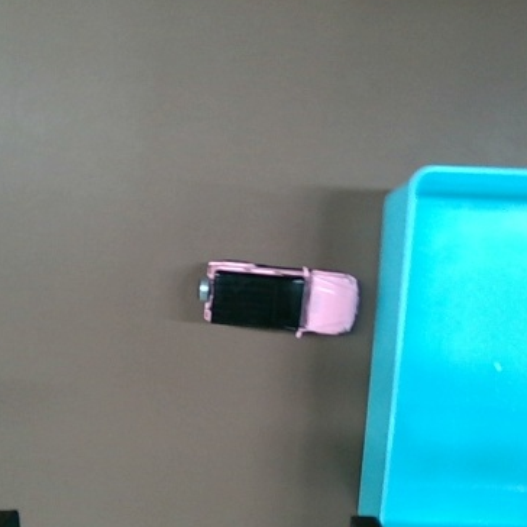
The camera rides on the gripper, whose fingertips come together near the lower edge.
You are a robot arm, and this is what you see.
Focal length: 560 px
Identify whether the turquoise rectangular plastic bin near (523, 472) is left or right of the gripper in the image.
I'd say right.
How far must I push the gripper forward so the fingertips line up with the turquoise rectangular plastic bin, in inches?
About 12.8 inches, forward only.
